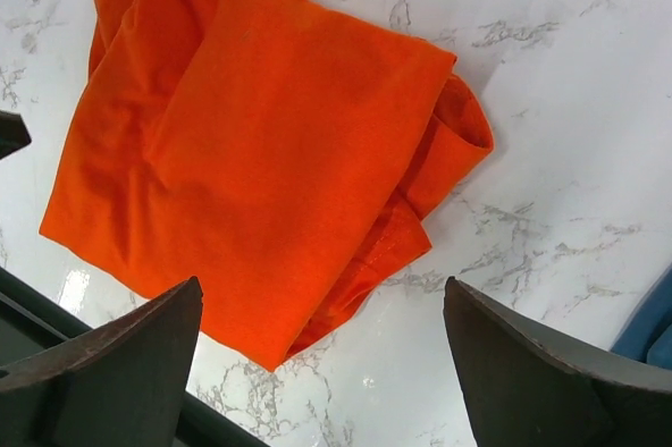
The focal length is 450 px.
Robot self-check: advance 20cm in gripper direction; still short of the orange cloth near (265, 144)? Yes or no?
no
Determine whether the gripper is lined up with the orange cloth to a tolerance of 4.5cm. Yes or no?
yes
